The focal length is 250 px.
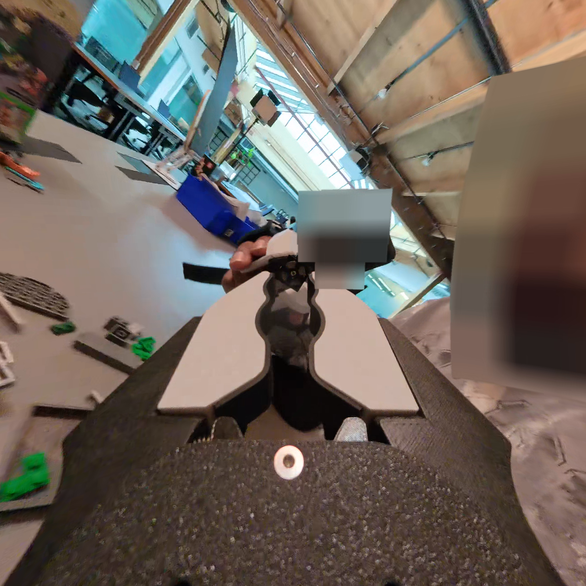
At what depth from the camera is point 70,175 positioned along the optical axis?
0.413 metres

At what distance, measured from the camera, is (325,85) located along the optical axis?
14.514 ft

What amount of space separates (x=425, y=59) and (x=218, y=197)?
3.627 meters

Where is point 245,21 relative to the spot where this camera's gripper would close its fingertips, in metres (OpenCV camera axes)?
(-0.778, -4.422, 3.865)

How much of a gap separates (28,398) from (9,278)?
109 mm

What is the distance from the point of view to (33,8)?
285 millimetres

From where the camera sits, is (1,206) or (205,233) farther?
(205,233)

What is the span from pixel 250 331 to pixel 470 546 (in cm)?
7.0

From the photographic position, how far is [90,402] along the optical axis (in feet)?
0.575

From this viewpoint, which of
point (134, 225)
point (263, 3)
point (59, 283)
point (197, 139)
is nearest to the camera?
point (59, 283)

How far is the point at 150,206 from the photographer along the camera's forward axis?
59.9 cm

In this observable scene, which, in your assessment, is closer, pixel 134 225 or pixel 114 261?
pixel 114 261

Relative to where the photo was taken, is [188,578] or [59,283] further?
[59,283]

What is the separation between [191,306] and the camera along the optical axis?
38.0 cm

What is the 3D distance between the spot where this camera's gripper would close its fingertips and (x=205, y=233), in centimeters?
77.0

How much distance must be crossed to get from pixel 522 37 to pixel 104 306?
11.815 ft

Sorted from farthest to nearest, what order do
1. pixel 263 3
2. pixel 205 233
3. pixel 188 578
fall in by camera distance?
pixel 263 3, pixel 205 233, pixel 188 578

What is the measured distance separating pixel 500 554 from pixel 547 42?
3.553m

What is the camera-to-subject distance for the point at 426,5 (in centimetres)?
244.9

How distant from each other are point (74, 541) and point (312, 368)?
5.6 cm

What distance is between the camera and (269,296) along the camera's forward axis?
122 millimetres

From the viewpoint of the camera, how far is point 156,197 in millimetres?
712

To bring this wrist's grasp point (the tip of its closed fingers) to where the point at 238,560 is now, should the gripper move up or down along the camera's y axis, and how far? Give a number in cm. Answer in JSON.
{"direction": "down", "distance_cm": 5.0}

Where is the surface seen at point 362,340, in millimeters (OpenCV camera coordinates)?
(24, 16, 84)

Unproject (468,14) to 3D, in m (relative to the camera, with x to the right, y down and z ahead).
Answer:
(1.390, -2.208, 1.949)

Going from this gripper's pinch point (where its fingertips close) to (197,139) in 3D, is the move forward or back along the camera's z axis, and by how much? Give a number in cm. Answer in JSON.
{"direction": "forward", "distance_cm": 85.0}

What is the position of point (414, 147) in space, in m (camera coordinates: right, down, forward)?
(2.050, -2.456, 4.143)
